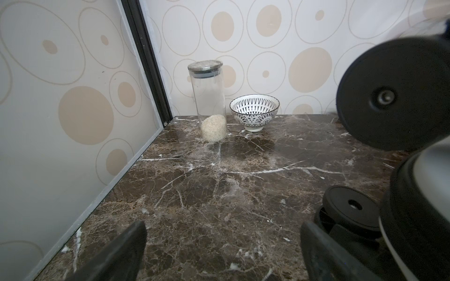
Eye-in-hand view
- What is the distance that the fingertips are from the white patterned bowl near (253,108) in metres?
- About 0.360 m straight-line.
